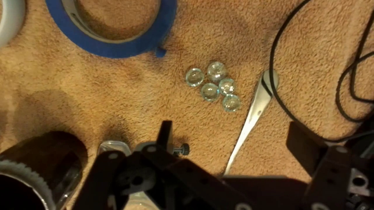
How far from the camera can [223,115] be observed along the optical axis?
23.5 centimetres

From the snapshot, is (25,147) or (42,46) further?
(42,46)

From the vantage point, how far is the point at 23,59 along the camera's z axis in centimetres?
20.7

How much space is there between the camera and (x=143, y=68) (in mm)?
216

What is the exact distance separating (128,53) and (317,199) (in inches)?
6.76

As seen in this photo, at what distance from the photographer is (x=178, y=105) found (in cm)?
22.9

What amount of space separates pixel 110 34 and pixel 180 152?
14.2cm

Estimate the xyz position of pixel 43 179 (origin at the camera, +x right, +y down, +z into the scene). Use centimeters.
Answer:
(-10.8, 5.5, 16.1)

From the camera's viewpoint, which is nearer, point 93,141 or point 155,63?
point 155,63

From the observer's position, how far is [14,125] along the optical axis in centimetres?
22.5

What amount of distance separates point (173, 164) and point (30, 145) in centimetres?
15.8

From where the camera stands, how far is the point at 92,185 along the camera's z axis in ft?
0.288

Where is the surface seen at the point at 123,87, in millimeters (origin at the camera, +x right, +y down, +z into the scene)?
(-67, -19, 220)

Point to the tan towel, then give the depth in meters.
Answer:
(146, 96), 0.222 meters

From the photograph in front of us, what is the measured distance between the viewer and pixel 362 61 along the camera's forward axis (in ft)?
0.744

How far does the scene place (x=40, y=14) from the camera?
0.198 m

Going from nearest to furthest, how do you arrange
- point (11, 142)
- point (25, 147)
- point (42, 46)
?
point (25, 147) → point (42, 46) → point (11, 142)

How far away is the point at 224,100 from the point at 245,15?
0.282 ft
